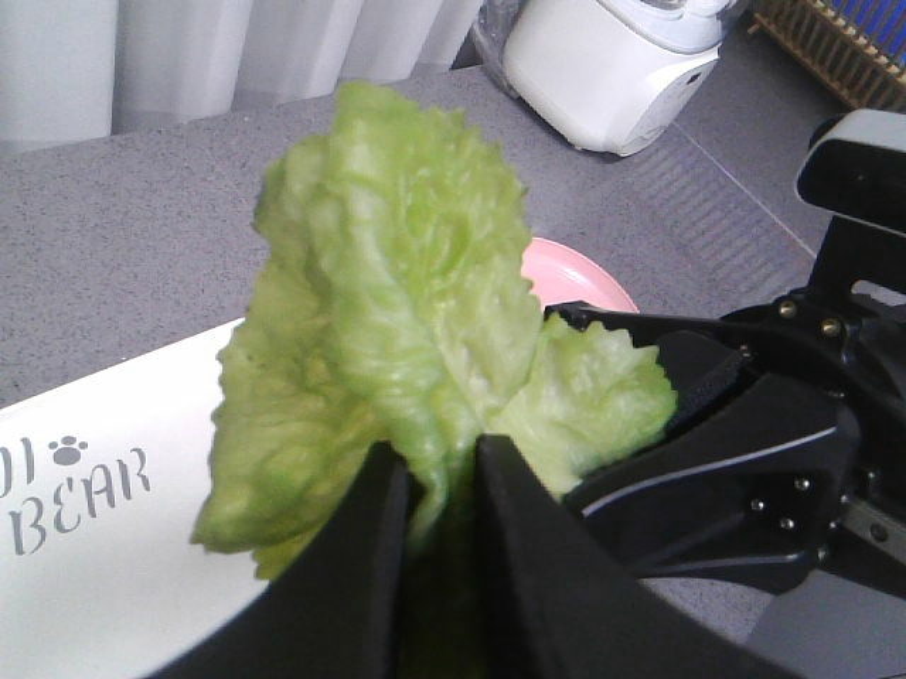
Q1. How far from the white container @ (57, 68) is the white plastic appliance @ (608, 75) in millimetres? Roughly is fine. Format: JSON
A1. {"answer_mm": 535}

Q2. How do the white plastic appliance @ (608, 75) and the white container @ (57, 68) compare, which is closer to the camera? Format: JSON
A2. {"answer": "white container"}

